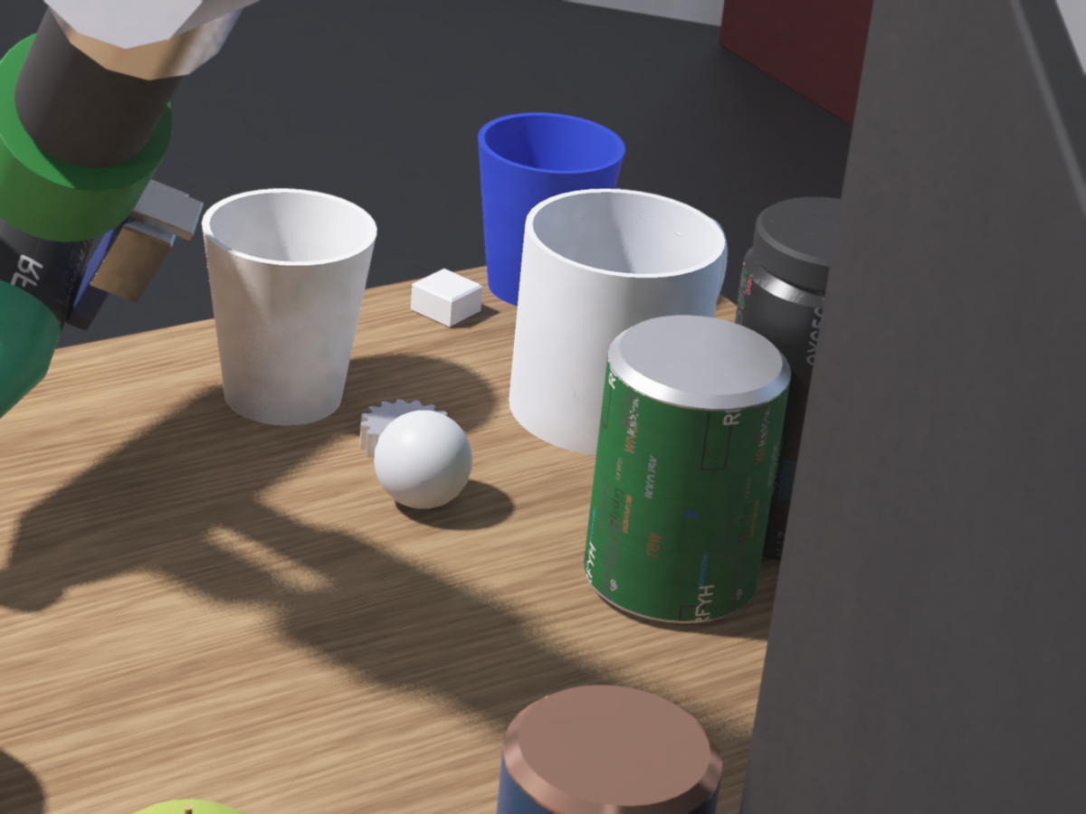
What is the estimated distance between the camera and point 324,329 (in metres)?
1.068

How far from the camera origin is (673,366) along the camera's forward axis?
945 millimetres

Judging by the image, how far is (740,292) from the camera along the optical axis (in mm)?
997

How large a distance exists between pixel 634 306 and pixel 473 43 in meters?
2.458

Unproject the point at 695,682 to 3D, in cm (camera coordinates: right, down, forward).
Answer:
(6.1, 11.0, 94.9)

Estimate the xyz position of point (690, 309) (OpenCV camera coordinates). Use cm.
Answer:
(6.7, -4.4, 107.1)

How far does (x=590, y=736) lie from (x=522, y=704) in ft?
0.704

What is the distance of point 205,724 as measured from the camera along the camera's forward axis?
35.36 inches

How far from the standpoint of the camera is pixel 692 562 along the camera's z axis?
96.2 cm

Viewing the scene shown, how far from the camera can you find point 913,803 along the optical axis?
1.349 feet

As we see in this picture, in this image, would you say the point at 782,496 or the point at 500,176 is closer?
the point at 782,496

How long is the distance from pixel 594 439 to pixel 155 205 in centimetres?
27.2

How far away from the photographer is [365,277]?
3.531 feet

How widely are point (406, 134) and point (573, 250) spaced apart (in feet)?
6.735

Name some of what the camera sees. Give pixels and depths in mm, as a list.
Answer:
- mug (600, 301): 1057 mm
- cup (285, 303): 1052 mm

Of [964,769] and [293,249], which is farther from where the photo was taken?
[293,249]

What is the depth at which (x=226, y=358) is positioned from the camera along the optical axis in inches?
42.76

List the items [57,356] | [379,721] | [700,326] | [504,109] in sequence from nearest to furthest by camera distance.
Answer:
[379,721], [700,326], [57,356], [504,109]
